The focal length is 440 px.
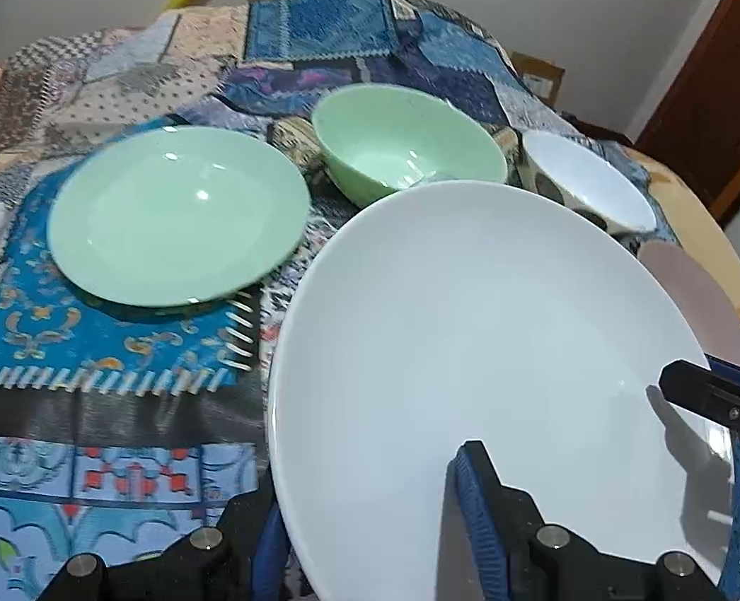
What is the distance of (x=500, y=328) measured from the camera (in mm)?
151

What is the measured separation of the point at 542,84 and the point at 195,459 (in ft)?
5.484

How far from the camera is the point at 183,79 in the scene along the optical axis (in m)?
0.474

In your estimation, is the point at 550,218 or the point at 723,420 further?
the point at 550,218

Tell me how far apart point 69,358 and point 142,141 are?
0.625 feet

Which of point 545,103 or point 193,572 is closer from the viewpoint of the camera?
point 193,572

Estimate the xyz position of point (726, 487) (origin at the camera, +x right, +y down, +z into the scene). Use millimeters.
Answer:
(154, 76, 127)

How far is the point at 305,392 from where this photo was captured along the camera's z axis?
10.4 centimetres

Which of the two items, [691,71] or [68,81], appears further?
[691,71]

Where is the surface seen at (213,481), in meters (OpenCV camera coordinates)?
(-0.073, 0.082, 0.178)

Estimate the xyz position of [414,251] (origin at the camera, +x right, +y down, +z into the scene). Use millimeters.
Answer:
(15, -16, 143)

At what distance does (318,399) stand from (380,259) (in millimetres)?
50

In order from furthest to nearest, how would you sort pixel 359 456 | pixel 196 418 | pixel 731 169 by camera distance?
pixel 731 169
pixel 196 418
pixel 359 456

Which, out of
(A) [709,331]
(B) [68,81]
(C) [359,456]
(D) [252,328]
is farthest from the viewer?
(B) [68,81]

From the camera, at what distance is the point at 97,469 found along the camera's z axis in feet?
0.540

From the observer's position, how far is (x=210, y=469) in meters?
0.182

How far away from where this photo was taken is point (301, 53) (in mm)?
625

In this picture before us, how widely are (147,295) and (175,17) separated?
0.724 metres

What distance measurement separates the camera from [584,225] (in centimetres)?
17.8

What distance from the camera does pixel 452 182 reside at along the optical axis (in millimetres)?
158

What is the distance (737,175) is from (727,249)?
994 millimetres

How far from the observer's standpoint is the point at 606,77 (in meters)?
1.757

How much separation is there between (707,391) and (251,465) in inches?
7.95
